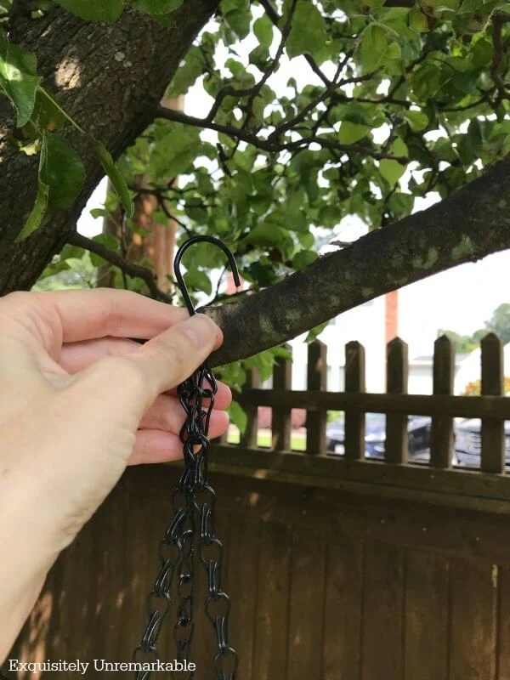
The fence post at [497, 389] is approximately 0.04 meters in width.
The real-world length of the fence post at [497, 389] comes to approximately 0.26 meters.
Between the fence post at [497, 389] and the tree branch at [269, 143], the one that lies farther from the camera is the fence post.
